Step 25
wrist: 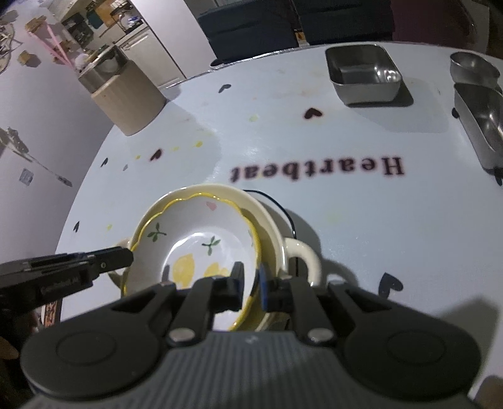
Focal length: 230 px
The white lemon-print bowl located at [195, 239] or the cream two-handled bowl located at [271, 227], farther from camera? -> The white lemon-print bowl.
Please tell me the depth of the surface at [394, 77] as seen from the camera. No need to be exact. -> 25 centimetres.
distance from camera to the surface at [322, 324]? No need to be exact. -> 6 centimetres.
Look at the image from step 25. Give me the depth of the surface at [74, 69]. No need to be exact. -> 70 centimetres.
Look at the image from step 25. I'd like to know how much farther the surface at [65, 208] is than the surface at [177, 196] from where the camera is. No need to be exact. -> 57 centimetres.
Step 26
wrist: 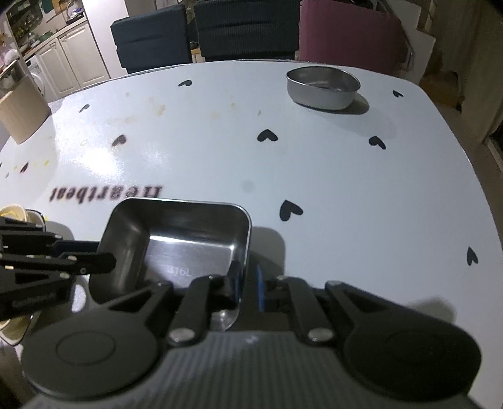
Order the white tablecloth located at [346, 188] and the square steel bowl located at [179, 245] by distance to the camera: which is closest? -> The square steel bowl.
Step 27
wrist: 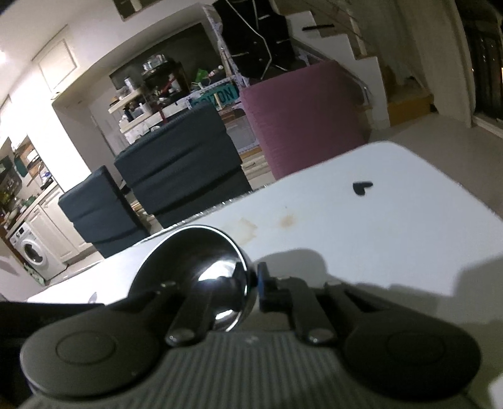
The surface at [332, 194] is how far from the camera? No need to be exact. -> 27 centimetres.
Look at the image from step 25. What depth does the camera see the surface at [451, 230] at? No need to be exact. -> 17 centimetres.
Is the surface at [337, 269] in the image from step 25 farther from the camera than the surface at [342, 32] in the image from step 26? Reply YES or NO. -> NO.
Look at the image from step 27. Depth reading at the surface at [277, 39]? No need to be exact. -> 123 centimetres.
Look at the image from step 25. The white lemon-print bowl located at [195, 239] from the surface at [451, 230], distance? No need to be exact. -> 26 centimetres.
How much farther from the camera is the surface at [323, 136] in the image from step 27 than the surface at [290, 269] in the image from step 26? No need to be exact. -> 133 centimetres.
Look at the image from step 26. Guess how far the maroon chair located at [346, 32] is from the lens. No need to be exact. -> 113 centimetres.
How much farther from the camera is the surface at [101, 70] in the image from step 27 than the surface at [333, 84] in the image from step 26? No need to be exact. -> 102 centimetres.
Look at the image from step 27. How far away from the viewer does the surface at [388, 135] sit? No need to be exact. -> 165 centimetres.
